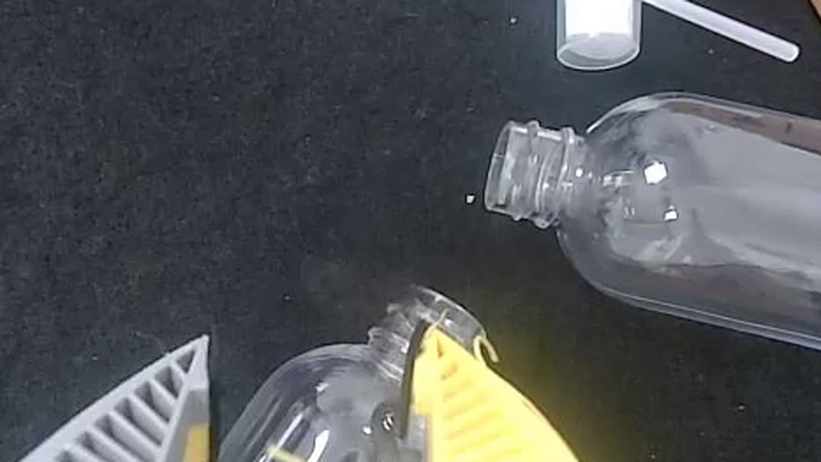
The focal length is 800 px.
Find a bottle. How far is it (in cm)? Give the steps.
Location: (705, 208)
Edges: (677, 314), (724, 102)
Span in pixels = √((724 − 677)² + (314 − 102)²) = 217 px
Actual span ≈ 4.1 cm
Distance from the camera = focal length × actual span / span in pixels = 800 × 4.1 / 217 = 15.1 cm
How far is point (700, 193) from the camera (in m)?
0.143
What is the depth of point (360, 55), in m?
0.190
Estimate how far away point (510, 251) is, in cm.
17.8
